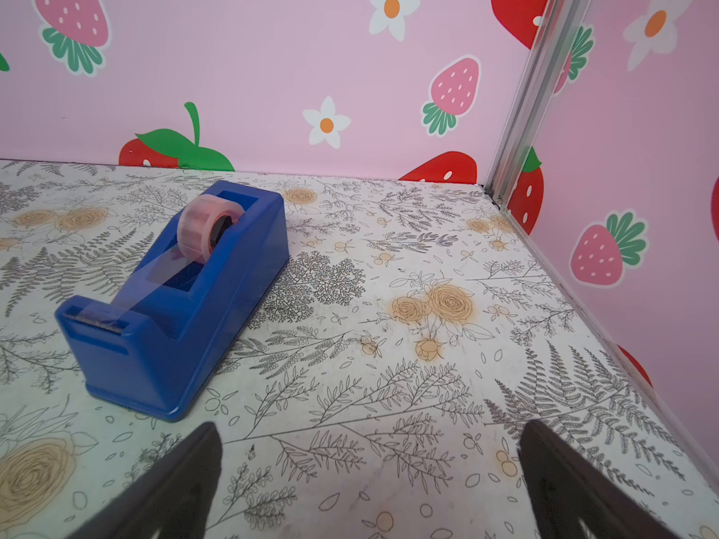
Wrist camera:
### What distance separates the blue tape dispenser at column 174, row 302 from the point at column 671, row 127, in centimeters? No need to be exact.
41 centimeters

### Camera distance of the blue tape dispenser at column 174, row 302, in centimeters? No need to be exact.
18 centimeters

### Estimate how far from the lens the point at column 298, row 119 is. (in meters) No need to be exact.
0.42 meters

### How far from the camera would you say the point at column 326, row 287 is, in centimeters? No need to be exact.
28 centimeters

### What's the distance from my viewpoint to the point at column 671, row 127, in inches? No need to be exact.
10 inches

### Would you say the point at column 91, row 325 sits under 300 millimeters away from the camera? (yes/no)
Yes

